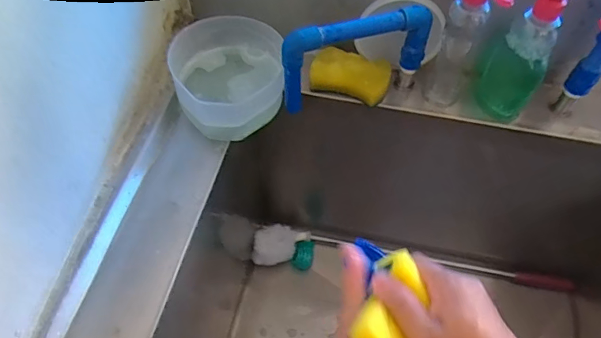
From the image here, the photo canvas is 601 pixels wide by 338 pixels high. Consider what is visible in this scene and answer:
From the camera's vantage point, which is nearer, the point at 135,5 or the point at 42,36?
the point at 42,36

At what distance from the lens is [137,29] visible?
0.51 metres

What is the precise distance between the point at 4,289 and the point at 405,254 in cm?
32.0

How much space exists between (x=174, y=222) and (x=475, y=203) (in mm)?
669

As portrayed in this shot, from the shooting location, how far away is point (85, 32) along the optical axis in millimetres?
410

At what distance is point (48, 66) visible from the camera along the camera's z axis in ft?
1.18

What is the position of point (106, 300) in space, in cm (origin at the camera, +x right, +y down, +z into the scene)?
(-18.4, 12.5, 40.9)

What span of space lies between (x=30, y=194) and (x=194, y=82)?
24.6 centimetres

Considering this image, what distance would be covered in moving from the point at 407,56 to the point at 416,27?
0.135 feet

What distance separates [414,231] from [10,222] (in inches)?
30.96

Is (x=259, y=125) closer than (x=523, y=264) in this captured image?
Yes

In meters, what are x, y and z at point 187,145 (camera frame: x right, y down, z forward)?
(-0.136, -0.029, 0.518)

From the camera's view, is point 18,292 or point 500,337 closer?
point 500,337

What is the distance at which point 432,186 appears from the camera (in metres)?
0.93

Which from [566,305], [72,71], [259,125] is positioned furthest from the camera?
[566,305]

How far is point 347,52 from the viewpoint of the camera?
22.94 inches

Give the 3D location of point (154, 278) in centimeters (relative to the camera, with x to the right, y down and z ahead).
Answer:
(-14.2, 10.6, 41.9)

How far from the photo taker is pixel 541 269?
84.9 cm

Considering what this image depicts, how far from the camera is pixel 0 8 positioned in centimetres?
30.6

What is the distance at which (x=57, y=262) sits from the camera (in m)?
0.40

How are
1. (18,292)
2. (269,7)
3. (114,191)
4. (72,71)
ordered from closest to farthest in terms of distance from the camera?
1. (18,292)
2. (72,71)
3. (114,191)
4. (269,7)

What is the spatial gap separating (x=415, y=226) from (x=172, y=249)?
642mm

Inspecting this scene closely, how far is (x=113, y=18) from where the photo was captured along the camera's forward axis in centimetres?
45.7
